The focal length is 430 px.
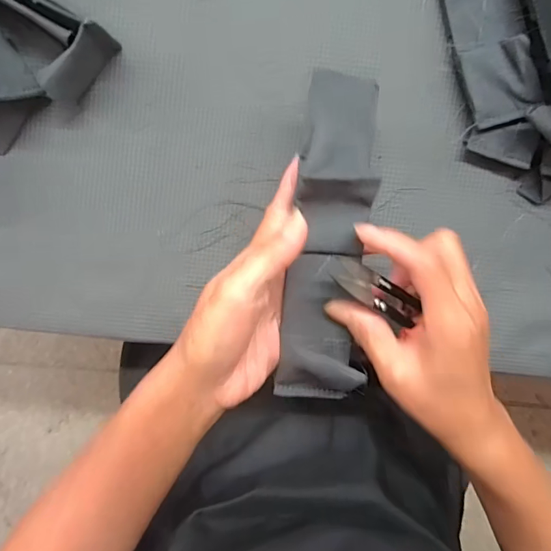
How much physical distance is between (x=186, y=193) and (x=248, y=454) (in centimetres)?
20.8

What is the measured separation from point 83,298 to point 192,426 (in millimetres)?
142

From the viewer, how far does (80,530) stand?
9.25 inches

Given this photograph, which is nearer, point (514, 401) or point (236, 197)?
point (236, 197)

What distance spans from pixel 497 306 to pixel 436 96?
0.546ft

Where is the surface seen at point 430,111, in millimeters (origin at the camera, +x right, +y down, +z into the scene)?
(112, -119, 309)

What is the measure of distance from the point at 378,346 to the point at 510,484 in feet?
0.360

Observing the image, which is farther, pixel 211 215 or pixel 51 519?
pixel 211 215

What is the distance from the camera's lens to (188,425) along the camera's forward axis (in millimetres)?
238

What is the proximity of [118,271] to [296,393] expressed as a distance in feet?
0.516

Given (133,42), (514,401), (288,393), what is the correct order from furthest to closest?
1. (514,401)
2. (133,42)
3. (288,393)

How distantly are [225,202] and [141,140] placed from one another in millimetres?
74

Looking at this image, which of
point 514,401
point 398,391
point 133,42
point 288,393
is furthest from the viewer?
point 514,401

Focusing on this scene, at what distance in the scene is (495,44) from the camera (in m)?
0.282

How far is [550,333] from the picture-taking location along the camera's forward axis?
0.332 m

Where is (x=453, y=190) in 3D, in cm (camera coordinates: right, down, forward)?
(13.2, -6.3, 31.6)

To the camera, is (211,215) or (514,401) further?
(514,401)

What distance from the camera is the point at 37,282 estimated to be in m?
0.321

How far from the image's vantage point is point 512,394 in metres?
1.235

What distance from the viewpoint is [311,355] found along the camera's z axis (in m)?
0.238

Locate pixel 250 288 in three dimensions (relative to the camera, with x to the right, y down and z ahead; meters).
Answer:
(-0.013, 0.006, 0.213)

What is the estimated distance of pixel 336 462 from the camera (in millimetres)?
312

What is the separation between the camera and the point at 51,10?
0.817 feet
